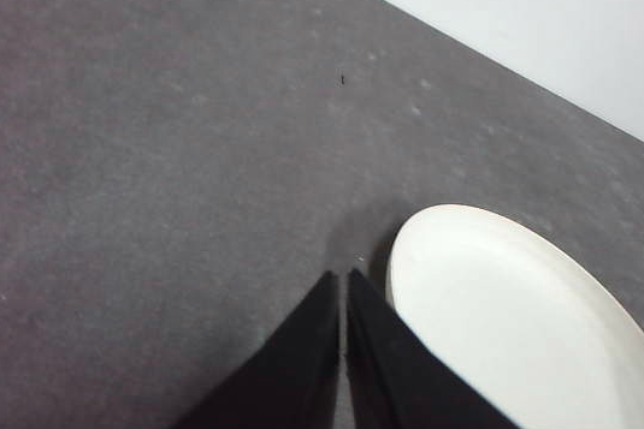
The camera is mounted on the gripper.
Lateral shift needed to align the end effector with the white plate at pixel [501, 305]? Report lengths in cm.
Right 10 centimeters.
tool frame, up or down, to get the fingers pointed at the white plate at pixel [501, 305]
Down.
